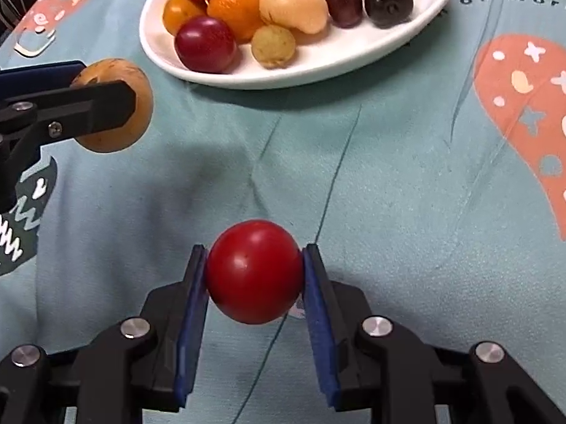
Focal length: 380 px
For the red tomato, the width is 3cm.
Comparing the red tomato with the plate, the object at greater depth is the plate.
